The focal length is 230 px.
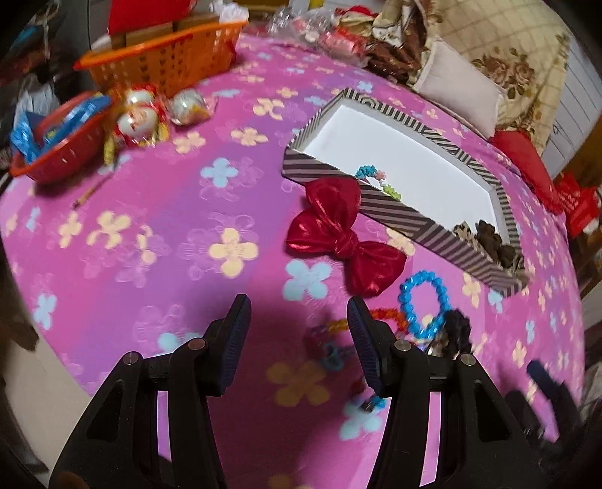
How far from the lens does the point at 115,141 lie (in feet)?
0.617

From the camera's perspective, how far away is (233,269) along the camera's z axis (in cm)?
16.9

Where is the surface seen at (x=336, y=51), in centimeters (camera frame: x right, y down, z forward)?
(13.5, -68.3, 59.4)

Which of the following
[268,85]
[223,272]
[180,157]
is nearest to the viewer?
[223,272]

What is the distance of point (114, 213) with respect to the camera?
0.557ft

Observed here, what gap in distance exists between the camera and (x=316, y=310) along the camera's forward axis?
0.165 m

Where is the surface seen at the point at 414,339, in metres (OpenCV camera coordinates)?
(0.097, 0.078, 0.164)

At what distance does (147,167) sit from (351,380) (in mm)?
278

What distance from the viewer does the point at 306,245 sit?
17.5 centimetres

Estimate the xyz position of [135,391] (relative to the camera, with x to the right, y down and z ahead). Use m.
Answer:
(-0.051, 0.046, 0.049)

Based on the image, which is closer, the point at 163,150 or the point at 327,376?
the point at 327,376

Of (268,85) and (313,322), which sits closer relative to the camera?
(313,322)

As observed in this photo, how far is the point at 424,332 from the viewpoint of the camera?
0.537 ft

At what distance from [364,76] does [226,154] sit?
0.523 meters

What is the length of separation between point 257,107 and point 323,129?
0.099 metres

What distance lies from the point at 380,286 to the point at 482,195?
313mm

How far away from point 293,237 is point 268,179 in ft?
0.270

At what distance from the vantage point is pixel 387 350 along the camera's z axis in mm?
75

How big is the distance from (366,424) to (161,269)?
194 millimetres

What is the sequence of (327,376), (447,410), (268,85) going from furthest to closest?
(268,85) > (327,376) > (447,410)

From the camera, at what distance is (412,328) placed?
0.164 meters

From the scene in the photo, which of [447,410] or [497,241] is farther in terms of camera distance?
[497,241]

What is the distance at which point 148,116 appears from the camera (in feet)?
0.652
